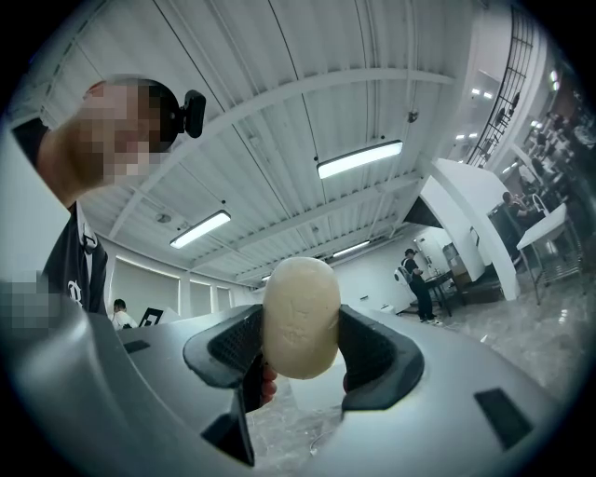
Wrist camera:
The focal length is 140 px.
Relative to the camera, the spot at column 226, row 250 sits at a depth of 269.8 cm.
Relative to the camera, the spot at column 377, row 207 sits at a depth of 308.6 cm.
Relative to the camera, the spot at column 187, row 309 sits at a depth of 251.4 cm.
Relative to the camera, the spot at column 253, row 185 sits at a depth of 176.6 cm.
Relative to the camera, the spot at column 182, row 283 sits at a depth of 269.5 cm.
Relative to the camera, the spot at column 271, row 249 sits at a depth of 343.3 cm.
